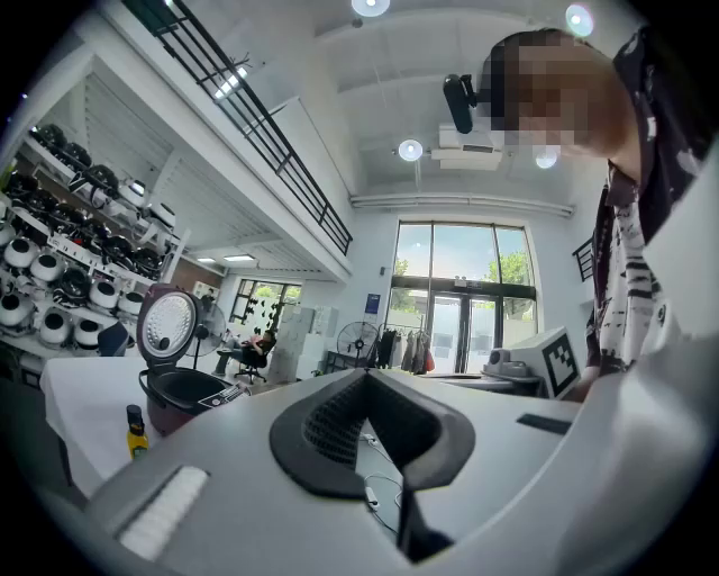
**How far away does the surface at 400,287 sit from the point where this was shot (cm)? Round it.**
Somewhere near 408 cm.

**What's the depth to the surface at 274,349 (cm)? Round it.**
Approximately 353 cm.

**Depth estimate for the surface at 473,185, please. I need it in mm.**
Roughly 3750 mm.

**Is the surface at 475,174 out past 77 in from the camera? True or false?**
True.

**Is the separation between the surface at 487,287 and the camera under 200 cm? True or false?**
False.

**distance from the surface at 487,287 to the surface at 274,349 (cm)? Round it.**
That's roughly 525 cm.

